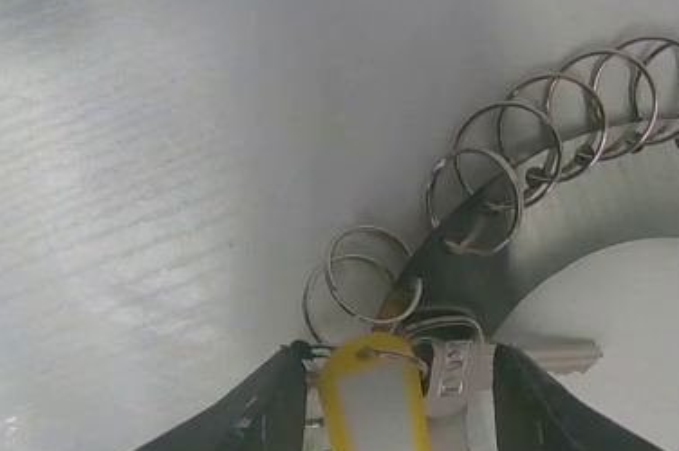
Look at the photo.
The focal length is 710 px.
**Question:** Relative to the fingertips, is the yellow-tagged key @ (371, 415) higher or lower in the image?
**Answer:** lower

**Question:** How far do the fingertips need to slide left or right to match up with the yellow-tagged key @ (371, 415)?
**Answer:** 6 mm left

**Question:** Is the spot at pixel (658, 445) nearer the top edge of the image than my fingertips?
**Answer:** no

